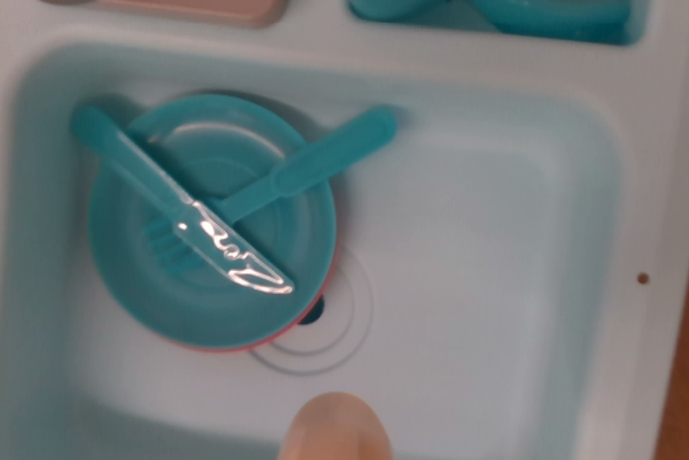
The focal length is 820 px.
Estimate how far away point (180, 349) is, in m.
0.339
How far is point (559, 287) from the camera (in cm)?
31.5
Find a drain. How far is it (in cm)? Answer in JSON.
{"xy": [331, 331], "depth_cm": 33.4}
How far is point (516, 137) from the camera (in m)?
0.313
